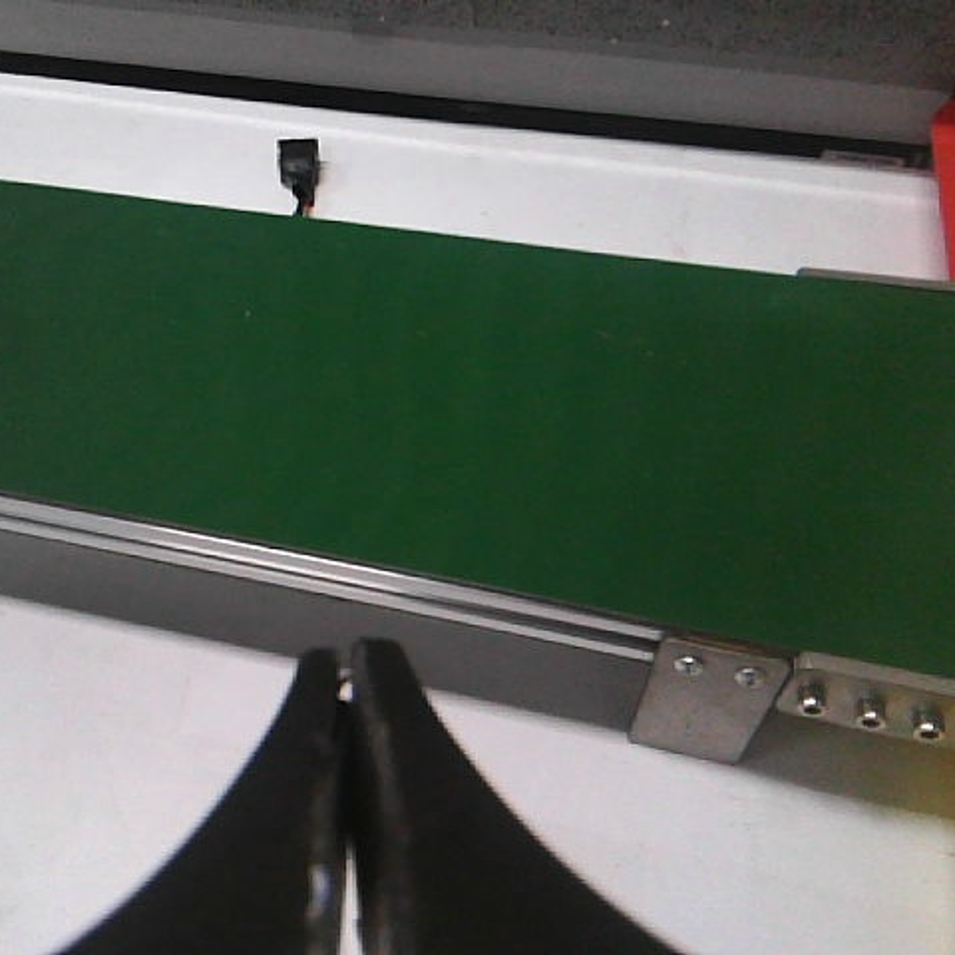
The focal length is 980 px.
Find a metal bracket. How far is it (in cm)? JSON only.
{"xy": [707, 697], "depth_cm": 28.1}
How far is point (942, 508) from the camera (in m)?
0.28
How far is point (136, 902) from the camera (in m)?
0.07
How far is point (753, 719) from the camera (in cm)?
28.4
